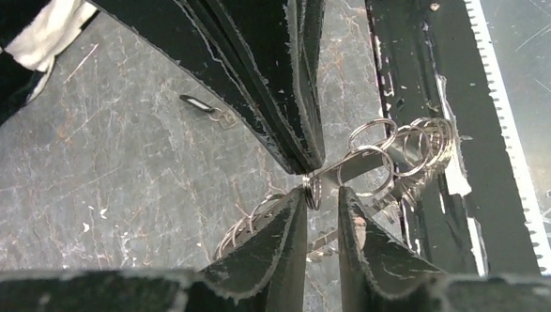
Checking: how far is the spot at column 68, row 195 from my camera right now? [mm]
Roughly 511 mm.

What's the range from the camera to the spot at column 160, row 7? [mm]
78 mm or so.

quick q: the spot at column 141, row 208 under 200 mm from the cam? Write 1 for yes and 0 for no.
0

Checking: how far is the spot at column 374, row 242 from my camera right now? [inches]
3.6 in or so.

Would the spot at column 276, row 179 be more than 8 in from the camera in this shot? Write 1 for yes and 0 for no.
1

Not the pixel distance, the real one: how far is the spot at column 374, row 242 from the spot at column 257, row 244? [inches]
I'd say 1.1 in.

